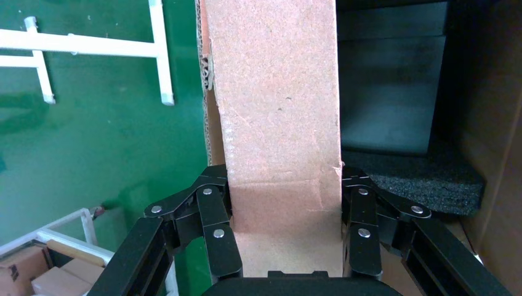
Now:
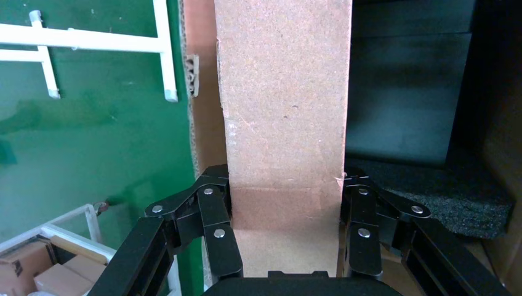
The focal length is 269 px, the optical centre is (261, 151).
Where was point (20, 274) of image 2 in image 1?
[16, 279]
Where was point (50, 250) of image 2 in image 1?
[47, 254]
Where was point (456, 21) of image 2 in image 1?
[432, 25]
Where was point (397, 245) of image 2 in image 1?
on the gripper
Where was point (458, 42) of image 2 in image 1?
[435, 43]
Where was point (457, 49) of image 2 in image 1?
[434, 49]
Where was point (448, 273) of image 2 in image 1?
on the gripper
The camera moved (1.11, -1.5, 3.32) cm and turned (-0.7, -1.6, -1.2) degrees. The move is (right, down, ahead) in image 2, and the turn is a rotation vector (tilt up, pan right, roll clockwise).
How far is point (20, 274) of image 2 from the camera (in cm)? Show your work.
In image 1: (16, 279)
Lens distortion: small
With the camera's turn undone = (16, 279) rotated by (0.7, 1.6, 1.2) degrees = (28, 267)
Shift in x = 28 - 20 = 8 px, too small to triangulate
Estimated depth ≈ 122.6 cm
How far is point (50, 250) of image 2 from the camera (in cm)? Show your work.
In image 1: (47, 254)
Lens distortion: small
With the camera's turn undone = (47, 254) rotated by (0.7, 1.6, 1.2) degrees = (58, 244)
Shift in x = 58 - 50 = 8 px, too small to triangulate
Estimated depth ≈ 138.5 cm
